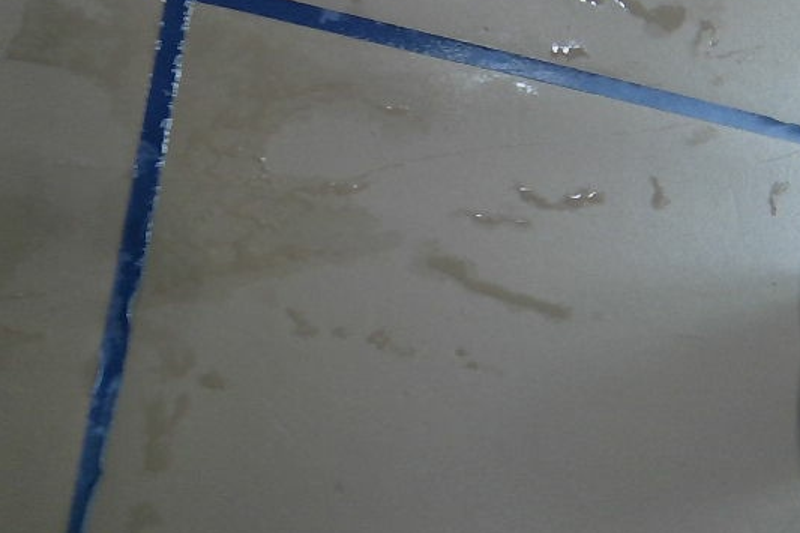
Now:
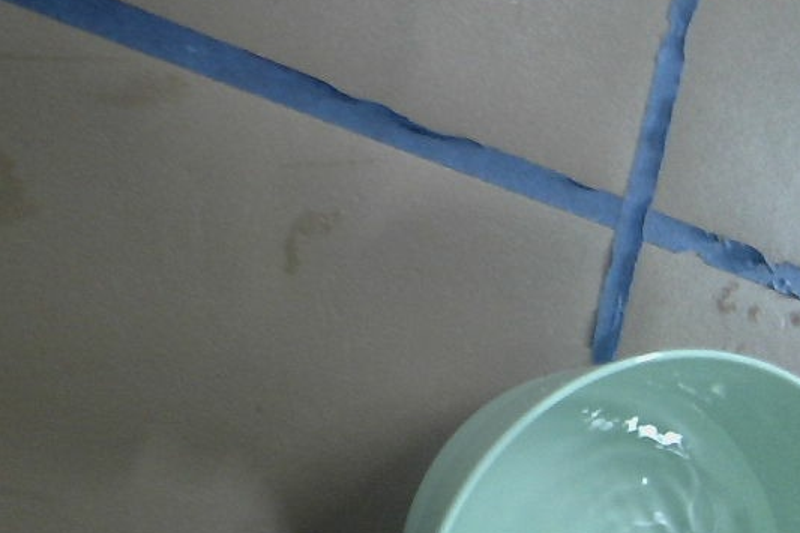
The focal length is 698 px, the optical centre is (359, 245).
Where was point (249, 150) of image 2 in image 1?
[748, 156]
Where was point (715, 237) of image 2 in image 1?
out of view
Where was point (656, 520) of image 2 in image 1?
out of view
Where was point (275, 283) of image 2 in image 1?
[771, 220]
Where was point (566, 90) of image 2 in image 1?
out of view
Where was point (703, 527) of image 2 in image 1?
out of view
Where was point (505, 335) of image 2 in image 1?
out of view
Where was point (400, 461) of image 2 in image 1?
out of view
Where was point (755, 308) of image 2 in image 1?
out of view
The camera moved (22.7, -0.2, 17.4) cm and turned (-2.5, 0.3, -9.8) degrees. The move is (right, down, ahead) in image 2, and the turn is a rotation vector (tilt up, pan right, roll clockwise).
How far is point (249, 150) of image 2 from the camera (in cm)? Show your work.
Match in image 1: (748, 156)
Lens distortion: small
Without the rotation = (748, 156) rotated by (2.5, -0.3, 9.8) degrees = (757, 193)
Shift in x = 757 - 249 = 508 px
Pixels from centre = 757 - 359 = 398 px
Depth = (focal length · move right - pixels from centre · move ahead) / shift = (698 · 22.7 - 398 · 17.4) / 508 = (15844.6 - 6925.2) / 508 = 8919.4 / 508 = 17.6 cm
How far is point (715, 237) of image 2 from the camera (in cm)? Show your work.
Match in image 1: out of view, so can't triangulate
Depth by eye ≈ 21.5 cm
